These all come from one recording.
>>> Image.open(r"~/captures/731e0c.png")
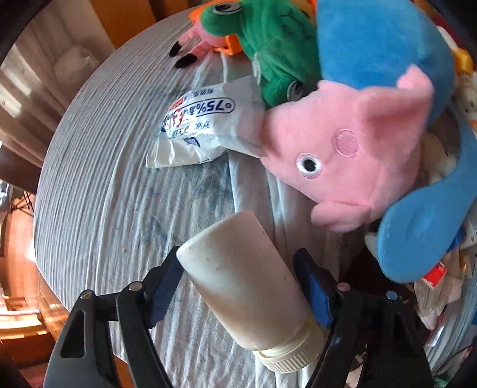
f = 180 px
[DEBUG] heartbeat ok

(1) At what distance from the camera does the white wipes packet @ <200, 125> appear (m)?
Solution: 0.154 m
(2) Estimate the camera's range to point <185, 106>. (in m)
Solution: 0.160 m
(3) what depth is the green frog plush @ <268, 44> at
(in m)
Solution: 0.145 m
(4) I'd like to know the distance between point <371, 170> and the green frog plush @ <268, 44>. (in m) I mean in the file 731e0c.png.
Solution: 0.165 m
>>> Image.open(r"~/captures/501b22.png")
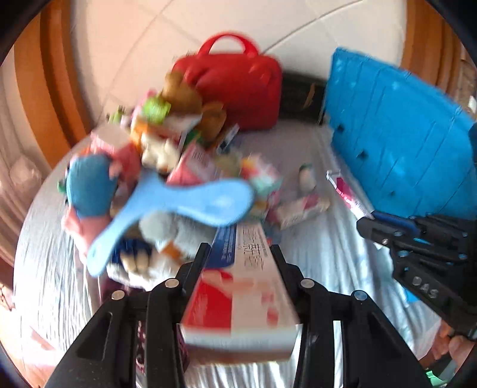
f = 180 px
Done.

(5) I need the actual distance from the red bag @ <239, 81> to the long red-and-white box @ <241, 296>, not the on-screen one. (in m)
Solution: 0.443 m
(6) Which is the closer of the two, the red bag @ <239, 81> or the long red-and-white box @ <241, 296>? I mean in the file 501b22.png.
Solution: the long red-and-white box
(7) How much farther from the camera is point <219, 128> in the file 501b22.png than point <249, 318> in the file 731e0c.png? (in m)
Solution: 0.289 m
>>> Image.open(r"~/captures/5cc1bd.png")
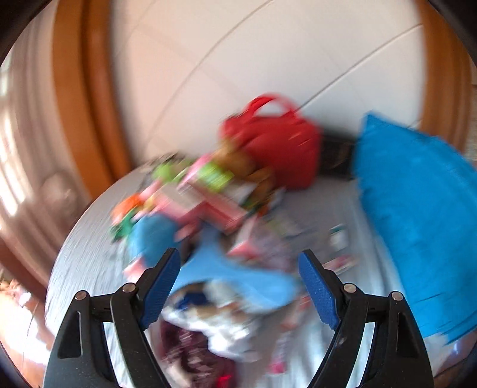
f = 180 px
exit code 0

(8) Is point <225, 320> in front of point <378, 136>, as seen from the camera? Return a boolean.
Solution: true
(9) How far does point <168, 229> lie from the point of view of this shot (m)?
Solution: 0.283 m
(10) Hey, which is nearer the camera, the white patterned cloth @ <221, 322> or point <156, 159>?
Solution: the white patterned cloth @ <221, 322>
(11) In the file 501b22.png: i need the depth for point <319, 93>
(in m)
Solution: 0.492 m
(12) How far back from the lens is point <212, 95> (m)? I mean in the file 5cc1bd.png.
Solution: 0.621 m
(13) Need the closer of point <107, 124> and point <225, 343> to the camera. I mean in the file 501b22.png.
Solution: point <225, 343>
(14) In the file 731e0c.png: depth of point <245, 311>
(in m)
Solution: 0.085 m
